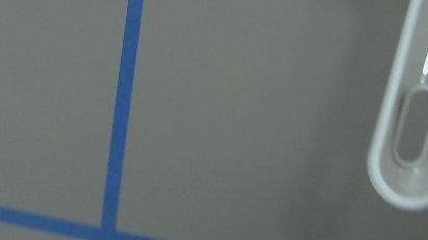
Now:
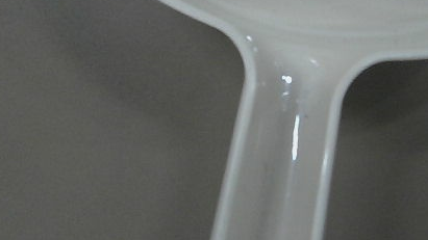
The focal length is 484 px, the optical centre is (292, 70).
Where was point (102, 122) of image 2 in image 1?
out of view
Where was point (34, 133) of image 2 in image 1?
out of view
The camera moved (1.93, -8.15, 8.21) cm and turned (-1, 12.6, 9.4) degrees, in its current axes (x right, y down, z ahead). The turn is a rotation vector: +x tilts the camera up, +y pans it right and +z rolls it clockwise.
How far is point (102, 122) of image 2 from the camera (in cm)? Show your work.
Match in image 1: out of view, so can't triangulate
Depth by eye ≈ 20.3 cm
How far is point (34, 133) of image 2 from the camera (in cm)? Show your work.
Match in image 1: out of view, so can't triangulate
Depth by eye ≈ 20.1 cm
